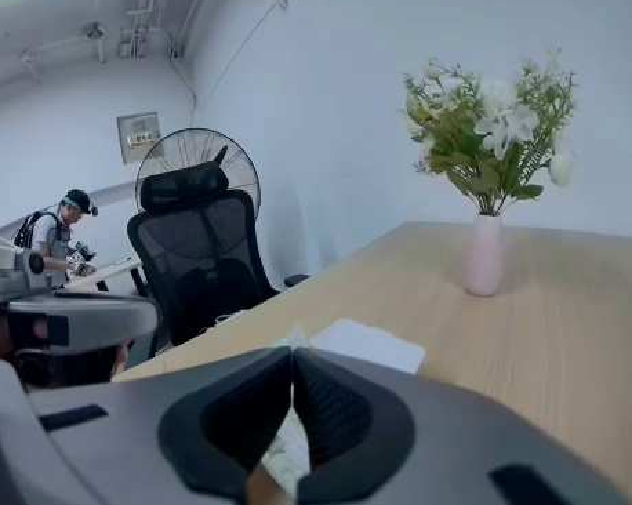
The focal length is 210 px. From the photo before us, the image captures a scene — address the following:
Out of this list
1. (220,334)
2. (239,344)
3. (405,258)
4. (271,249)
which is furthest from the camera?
(271,249)

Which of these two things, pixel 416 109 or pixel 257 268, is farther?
pixel 257 268

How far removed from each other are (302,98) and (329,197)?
55.3 centimetres

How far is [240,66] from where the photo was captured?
1.174 metres

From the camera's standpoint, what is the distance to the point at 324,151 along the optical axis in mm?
982

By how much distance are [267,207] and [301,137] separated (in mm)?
623

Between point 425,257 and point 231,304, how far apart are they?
734mm

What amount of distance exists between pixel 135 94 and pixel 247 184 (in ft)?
6.959

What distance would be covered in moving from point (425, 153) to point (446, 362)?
290 millimetres

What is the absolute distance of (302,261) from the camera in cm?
142.6

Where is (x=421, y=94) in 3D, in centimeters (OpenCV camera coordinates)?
(14.1, -20.3, 21.8)

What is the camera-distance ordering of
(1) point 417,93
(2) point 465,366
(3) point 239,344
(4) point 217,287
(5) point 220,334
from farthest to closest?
(4) point 217,287 → (5) point 220,334 → (3) point 239,344 → (1) point 417,93 → (2) point 465,366

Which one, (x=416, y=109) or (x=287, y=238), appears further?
(x=287, y=238)

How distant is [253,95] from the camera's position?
1.196 m

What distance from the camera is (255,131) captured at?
1.307 m

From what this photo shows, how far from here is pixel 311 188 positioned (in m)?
1.139

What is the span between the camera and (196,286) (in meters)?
0.754

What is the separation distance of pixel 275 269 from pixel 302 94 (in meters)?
1.294

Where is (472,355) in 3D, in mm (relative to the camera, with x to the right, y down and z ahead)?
(177, 115, 193)

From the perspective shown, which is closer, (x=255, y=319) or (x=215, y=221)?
(x=255, y=319)

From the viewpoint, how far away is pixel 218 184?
0.783 m

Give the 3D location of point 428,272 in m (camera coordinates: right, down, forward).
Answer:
(0.222, 0.040, 0.387)

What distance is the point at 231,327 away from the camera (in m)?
0.324
